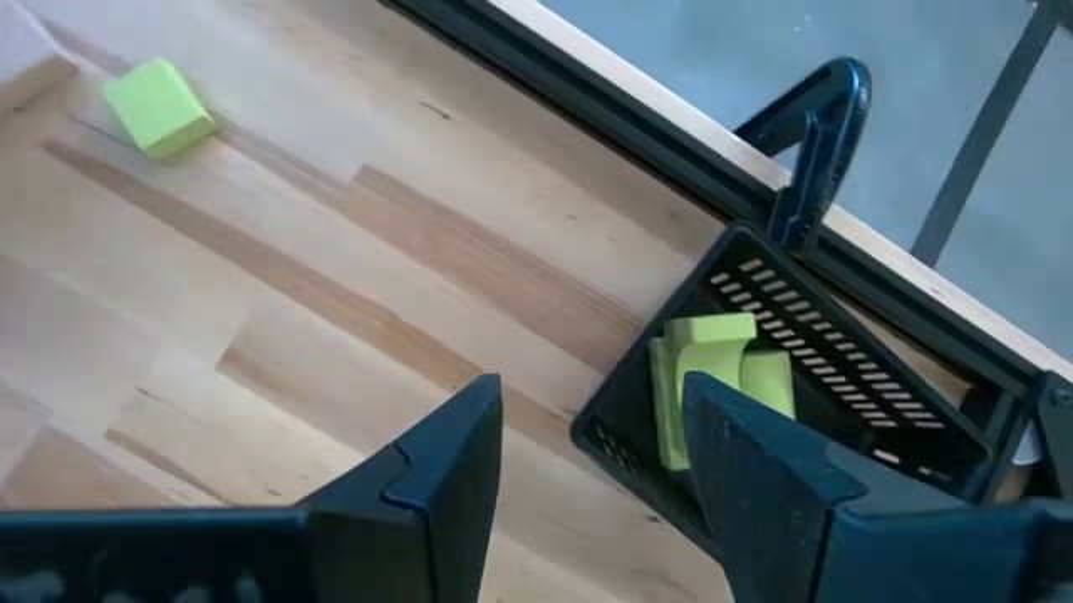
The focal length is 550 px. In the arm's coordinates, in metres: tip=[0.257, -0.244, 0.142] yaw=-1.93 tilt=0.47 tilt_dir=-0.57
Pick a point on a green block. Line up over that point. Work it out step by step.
Green block: pixel (165, 118)
Spot straight below the gripper: (533, 374)
Error right in the picture ≈ -0.160 m
Error up in the picture ≈ 0.109 m
Picture right, in the arm's axes = (cos(yaw), sin(yaw)) = (cos(-1.93), sin(-1.93)) = (-0.352, -0.936)
Picture up, in the arm's axes = (-sin(yaw), cos(yaw)) = (0.936, -0.352)
Move = error right × picture right + error up × picture up = -0.160 × (-0.352, -0.936) + 0.109 × (0.936, -0.352) = (0.158, 0.111) m
Goal = tip + move = (0.257, -0.244) + (0.158, 0.111) = (0.415, -0.133) m
Distance to move = √(0.158² + 0.111²) = 0.193 m
Already lined up (within 0.02 m)? 0.193 ≥ 0.02, so no
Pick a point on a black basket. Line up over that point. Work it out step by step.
Black basket: pixel (869, 404)
Spot straight below the gripper: (533, 374)
Error right in the picture ≈ 0.161 m
Error up in the picture ≈ -0.013 m
Picture right, in the arm's axes = (cos(yaw), sin(yaw)) = (cos(-1.93), sin(-1.93)) = (-0.352, -0.936)
Picture up, in the arm's axes = (-sin(yaw), cos(yaw)) = (0.936, -0.352)
Move = error right × picture right + error up × picture up = 0.161 × (-0.352, -0.936) + (-0.013) × (0.936, -0.352) = (-0.069, -0.146) m
Goal = tip + move = (0.257, -0.244) + (-0.069, -0.146) = (0.188, -0.390) m
Distance to move = √((-0.069)² + (-0.146)²) = 0.161 m
Already lined up (within 0.02 m)? 0.161 ≥ 0.02, so no
